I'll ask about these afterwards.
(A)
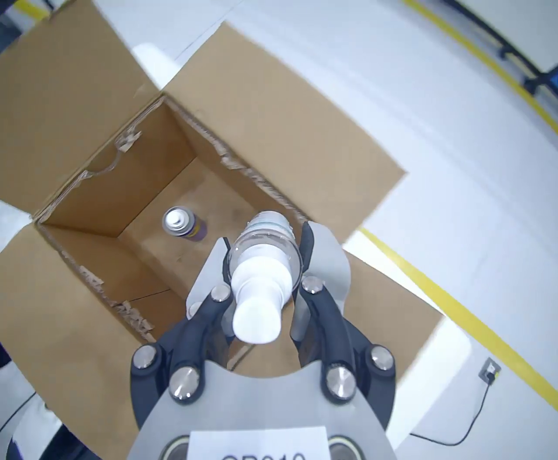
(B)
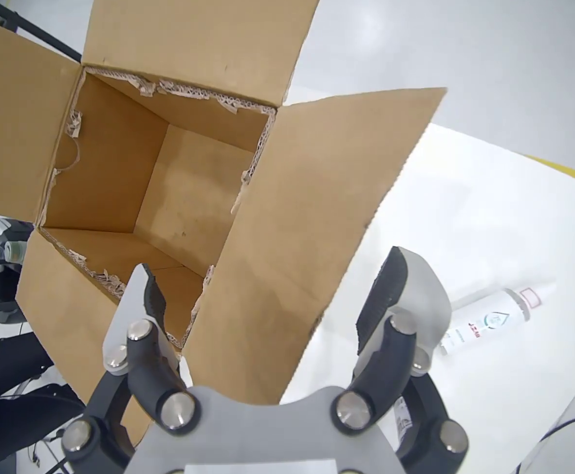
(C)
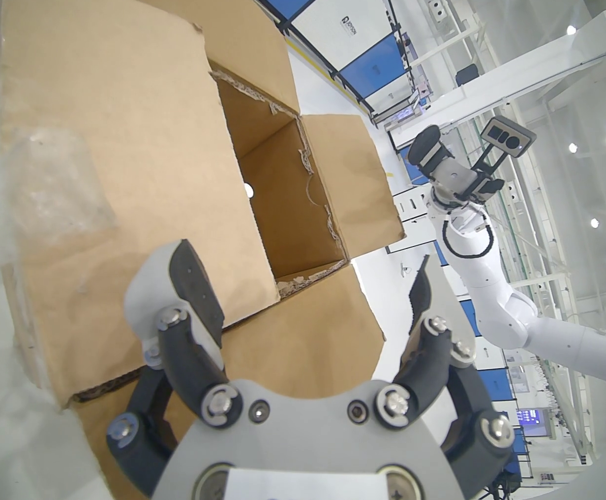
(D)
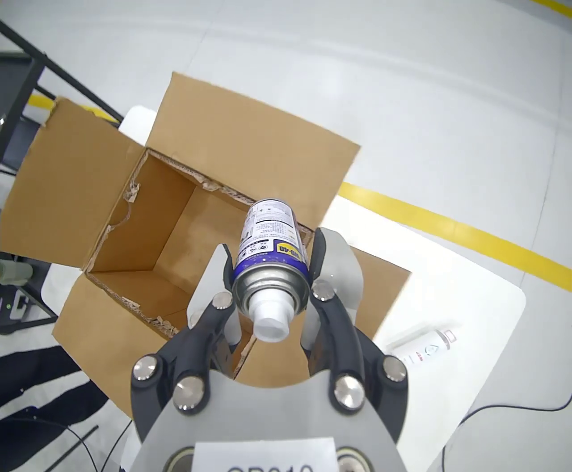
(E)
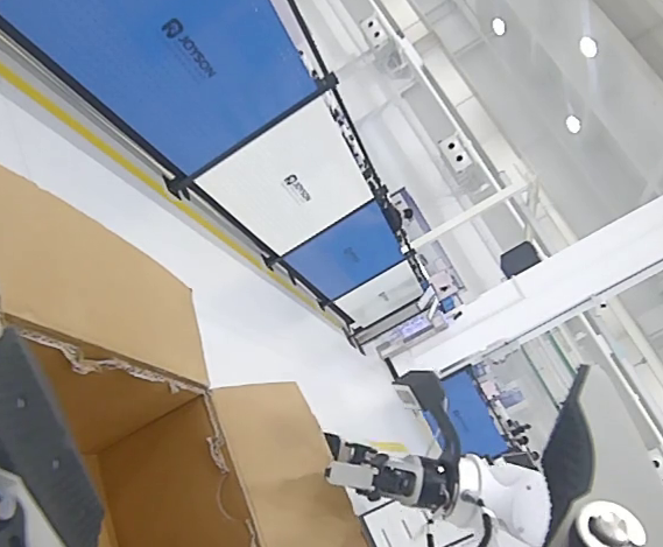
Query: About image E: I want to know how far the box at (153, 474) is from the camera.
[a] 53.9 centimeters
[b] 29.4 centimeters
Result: [a]
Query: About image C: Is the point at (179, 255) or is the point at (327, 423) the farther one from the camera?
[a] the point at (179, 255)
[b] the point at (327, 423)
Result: [a]
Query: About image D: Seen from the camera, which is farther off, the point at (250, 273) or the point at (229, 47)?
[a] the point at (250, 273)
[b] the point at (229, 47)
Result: [b]
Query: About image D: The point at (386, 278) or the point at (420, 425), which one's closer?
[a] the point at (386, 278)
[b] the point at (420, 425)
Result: [a]
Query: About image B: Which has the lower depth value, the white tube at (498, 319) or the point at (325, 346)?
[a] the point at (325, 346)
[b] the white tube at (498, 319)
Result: [b]
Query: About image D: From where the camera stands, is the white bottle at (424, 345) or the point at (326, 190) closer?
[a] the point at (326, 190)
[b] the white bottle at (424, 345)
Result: [a]
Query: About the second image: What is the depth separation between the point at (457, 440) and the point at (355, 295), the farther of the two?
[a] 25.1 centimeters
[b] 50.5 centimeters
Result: [a]
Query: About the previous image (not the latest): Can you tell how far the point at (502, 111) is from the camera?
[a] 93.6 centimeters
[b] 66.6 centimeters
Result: [a]
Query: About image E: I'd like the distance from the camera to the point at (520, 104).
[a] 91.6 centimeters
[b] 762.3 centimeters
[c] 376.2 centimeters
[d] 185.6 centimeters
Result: [b]
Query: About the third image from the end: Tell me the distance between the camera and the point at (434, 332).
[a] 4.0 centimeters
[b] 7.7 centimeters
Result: [b]
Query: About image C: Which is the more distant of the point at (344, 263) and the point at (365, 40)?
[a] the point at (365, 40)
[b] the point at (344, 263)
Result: [a]
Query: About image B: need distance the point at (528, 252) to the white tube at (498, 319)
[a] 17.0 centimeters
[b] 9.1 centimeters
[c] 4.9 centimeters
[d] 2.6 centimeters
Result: [b]
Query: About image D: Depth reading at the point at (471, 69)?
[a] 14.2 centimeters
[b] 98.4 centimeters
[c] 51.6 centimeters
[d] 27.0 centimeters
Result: [b]
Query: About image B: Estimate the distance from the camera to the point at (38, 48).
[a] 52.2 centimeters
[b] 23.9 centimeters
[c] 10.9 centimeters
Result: [b]
